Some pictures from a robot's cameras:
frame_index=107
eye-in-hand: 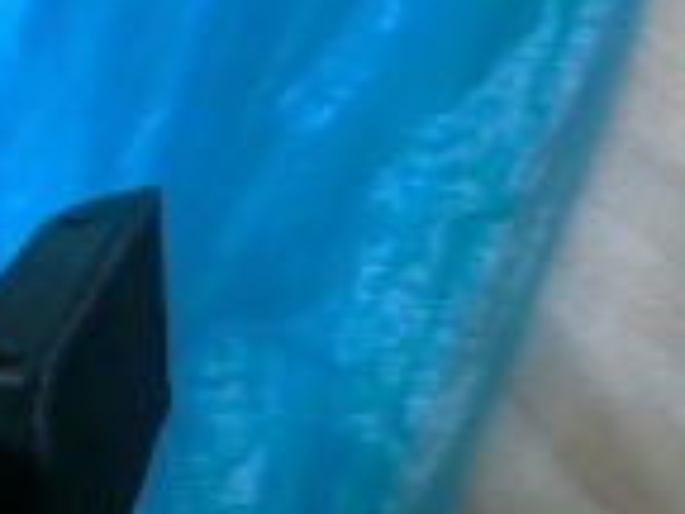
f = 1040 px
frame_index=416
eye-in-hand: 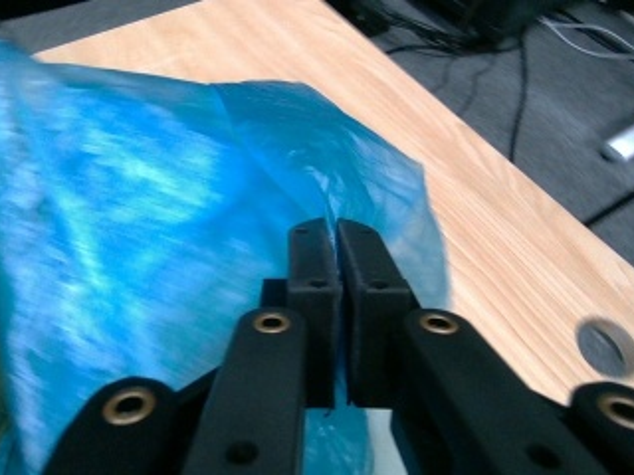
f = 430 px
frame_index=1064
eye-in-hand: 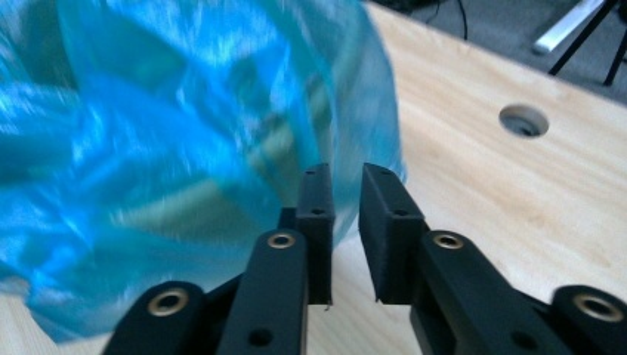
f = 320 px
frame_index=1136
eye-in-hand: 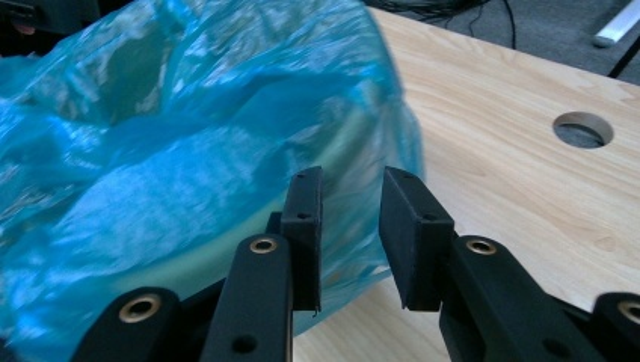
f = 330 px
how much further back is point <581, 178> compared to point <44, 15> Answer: 8.5cm.
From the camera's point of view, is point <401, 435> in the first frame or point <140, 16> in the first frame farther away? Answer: Point <140, 16> in the first frame.
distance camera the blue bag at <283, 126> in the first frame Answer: 13.4cm.
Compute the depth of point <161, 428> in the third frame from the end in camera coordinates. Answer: 5.1cm.
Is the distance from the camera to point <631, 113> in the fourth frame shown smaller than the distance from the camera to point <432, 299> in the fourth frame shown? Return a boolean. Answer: False
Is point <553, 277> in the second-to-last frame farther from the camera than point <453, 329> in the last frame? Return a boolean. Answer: True
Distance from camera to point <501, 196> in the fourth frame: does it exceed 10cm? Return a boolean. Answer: True
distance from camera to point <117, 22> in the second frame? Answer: 142.4cm.
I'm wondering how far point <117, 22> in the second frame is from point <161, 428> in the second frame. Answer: 170.5cm.
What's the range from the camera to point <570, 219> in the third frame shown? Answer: 28.5cm.
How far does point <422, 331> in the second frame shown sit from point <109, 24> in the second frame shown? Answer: 169.5cm.
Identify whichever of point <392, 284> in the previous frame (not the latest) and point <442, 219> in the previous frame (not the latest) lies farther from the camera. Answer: Point <442, 219> in the previous frame (not the latest).
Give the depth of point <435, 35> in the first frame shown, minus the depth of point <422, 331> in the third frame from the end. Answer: 6.8cm.
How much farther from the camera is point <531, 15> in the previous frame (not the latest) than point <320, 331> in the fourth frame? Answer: 117.3cm.
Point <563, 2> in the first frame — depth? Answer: 13.9cm.
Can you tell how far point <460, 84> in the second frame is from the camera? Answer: 146.1cm.
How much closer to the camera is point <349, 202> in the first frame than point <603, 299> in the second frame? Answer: 24.7cm.
